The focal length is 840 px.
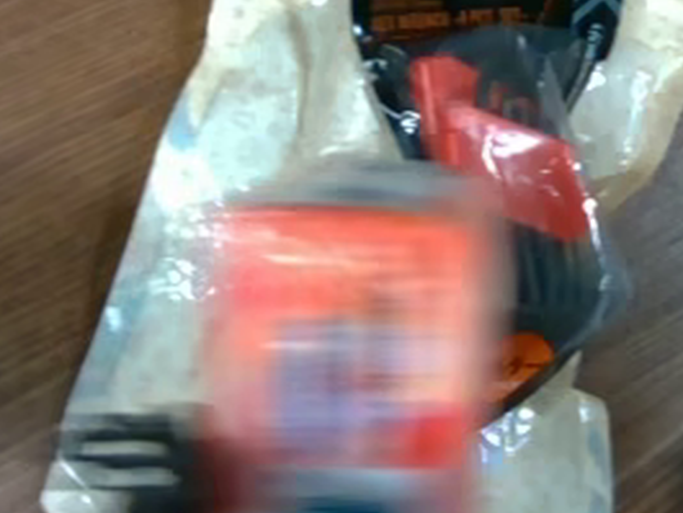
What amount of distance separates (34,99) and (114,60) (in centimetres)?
2.5

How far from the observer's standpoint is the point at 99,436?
0.237 meters

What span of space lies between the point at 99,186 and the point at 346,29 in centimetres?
8.4

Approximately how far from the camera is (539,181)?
212mm

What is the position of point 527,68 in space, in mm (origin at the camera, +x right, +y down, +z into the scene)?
(51, -51, 220)

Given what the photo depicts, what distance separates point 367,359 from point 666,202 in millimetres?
188

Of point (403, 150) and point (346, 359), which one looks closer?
point (346, 359)

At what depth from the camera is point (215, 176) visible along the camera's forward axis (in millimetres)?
233

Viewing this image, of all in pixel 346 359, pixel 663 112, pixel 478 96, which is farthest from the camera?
pixel 663 112

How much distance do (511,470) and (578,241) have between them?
65 millimetres

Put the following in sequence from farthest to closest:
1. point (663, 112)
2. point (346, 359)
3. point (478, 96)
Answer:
point (663, 112) > point (478, 96) > point (346, 359)

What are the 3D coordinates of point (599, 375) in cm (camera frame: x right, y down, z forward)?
(8.2, 3.8, 26.2)

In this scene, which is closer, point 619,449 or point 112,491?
point 112,491

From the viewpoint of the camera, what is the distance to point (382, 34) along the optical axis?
8.82 inches

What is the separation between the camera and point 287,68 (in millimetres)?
238

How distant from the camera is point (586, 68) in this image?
0.230m

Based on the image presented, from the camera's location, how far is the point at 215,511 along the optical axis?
0.276ft

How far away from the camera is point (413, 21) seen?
0.225 meters

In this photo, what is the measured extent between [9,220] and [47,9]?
63 millimetres

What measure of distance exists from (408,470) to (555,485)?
0.420ft

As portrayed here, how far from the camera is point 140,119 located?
25.4 cm

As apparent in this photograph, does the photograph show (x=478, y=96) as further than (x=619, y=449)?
No

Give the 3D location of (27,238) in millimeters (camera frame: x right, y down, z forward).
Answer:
(-86, -6, 248)
